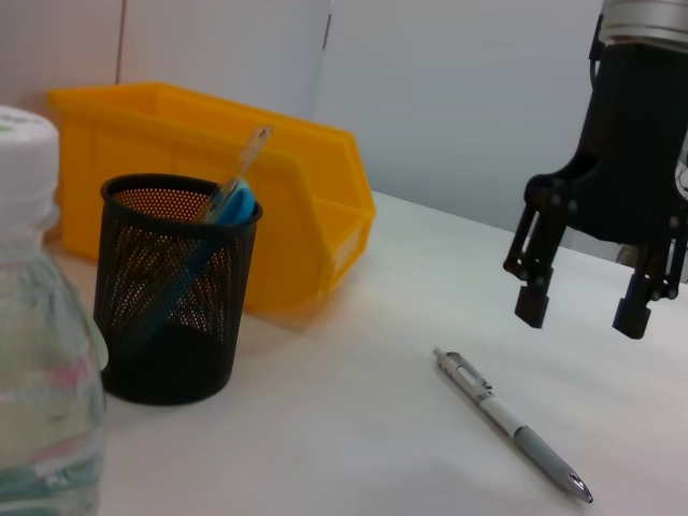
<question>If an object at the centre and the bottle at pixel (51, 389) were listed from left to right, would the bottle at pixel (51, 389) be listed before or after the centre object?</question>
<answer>before</answer>
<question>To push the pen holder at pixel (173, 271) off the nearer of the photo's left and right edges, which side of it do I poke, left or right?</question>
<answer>right</answer>
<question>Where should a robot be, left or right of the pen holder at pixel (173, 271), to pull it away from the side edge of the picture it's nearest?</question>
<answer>right</answer>
